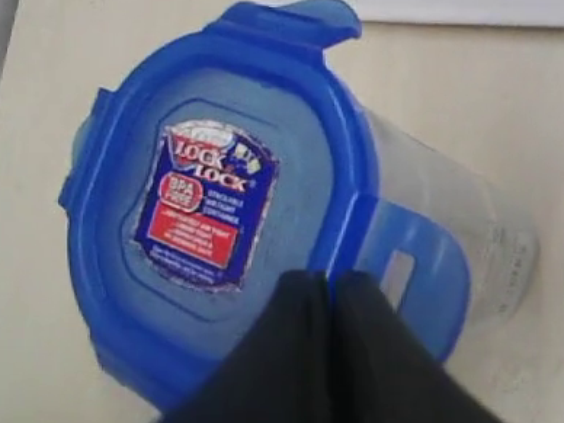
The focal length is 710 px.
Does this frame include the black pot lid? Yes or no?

No.

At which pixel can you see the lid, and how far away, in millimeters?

x=215, y=234, 148 mm

